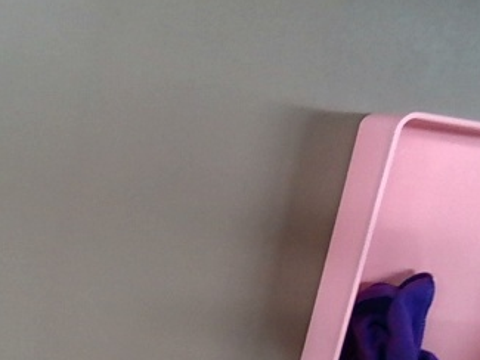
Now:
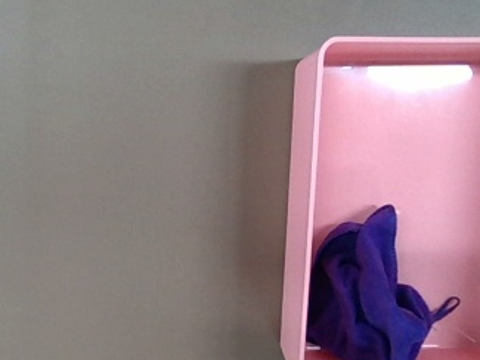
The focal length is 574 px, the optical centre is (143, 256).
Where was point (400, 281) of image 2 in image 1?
[424, 347]
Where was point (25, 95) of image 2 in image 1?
[79, 107]
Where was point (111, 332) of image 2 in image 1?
[127, 354]
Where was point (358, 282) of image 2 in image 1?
[385, 348]
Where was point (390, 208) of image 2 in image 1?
[429, 278]
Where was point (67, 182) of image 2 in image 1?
[107, 201]
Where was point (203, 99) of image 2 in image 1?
[260, 139]
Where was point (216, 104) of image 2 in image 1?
[273, 145]
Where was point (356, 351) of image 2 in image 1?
out of view
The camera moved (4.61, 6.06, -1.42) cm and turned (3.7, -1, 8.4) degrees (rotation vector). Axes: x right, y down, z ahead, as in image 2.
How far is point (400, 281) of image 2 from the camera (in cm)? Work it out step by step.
Same point in image 1: (424, 347)
Lens distortion: small
With the camera's turn undone = (424, 347) rotated by (-3.7, 1, -8.4) degrees = (453, 342)
Parallax in y = 342 - 281 = 61 px
Pixels from centre = 342 - 256 = 86 px
Depth = (focal length · move down - pixels from centre · move ahead) / parallax = (574 · 6.06 - 86 · (-1.42)) / 61 = (3478.44 - (-122.12)) / 61 = 3600.56 / 61 = 59.0 cm
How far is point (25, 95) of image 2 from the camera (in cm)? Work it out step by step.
Same point in image 1: (79, 107)
Lens distortion: small
With the camera's turn undone = (79, 107) rotated by (-3.7, 1, -8.4) degrees = (72, 156)
Parallax in y = 156 - 95 = 61 px
Pixels from centre = 156 - 256 = -100 px
Depth = (focal length · move down - pixels from centre · move ahead) / parallax = (574 · 6.06 - (-100) · (-1.42)) / 61 = (3478.44 - 142) / 61 = 3336.44 / 61 = 54.7 cm
